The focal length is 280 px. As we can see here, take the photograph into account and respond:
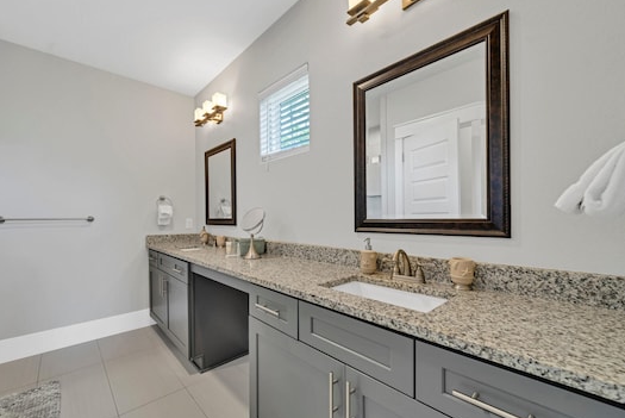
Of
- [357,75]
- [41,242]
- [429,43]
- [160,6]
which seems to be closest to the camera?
[429,43]

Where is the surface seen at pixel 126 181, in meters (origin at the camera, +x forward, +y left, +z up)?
(2.78, 1.92, 0.28)

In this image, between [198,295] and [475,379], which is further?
[198,295]

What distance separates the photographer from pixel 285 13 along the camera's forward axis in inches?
81.7

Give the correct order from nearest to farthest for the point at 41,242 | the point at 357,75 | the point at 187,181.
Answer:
1. the point at 357,75
2. the point at 41,242
3. the point at 187,181

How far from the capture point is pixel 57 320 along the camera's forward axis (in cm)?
233

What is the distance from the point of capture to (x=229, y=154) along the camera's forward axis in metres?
2.69

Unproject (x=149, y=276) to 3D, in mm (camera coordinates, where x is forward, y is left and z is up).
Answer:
(2856, 1752, -730)

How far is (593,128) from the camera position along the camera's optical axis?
3.11 ft

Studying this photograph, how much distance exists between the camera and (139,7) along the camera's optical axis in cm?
193

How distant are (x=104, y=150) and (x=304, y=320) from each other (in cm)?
276

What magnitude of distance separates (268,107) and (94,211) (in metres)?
1.96

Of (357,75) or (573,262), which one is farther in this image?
(357,75)

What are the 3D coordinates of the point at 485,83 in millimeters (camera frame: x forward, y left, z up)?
(1159, -678, 491)

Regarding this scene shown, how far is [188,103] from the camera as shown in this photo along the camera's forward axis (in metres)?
3.26

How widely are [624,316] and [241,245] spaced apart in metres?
1.88

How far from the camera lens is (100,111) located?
265 cm

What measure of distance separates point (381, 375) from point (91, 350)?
8.79ft

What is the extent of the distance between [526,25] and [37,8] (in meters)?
2.91

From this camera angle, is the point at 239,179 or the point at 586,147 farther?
the point at 239,179

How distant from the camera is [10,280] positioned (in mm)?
2143

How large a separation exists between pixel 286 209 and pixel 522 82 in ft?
4.73

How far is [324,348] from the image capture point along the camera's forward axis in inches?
38.6
